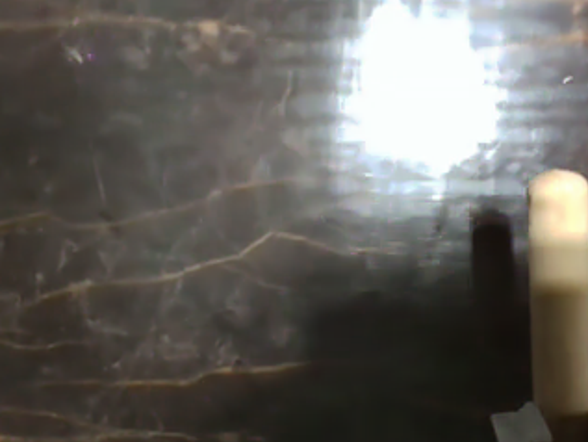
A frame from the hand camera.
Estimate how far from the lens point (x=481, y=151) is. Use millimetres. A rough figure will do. 297
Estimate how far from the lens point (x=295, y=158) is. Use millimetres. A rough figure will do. 304
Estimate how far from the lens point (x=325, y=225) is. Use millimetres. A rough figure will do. 304
